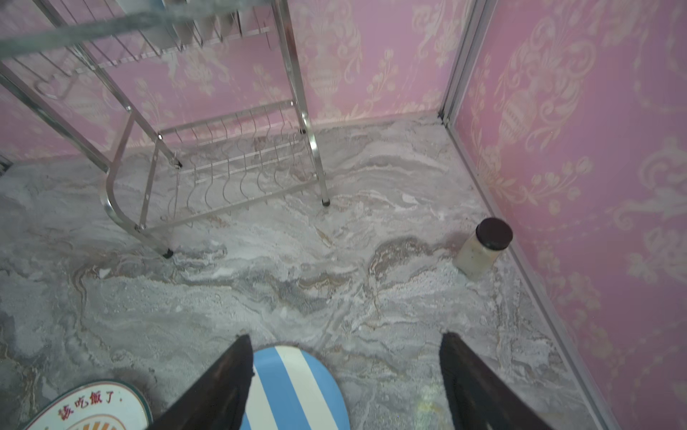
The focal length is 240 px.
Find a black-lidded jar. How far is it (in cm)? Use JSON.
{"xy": [483, 249], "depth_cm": 33.2}
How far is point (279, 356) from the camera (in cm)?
34.8
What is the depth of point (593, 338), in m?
0.35
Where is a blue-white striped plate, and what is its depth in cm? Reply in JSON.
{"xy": [294, 386], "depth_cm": 33.0}
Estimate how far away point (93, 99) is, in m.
0.55
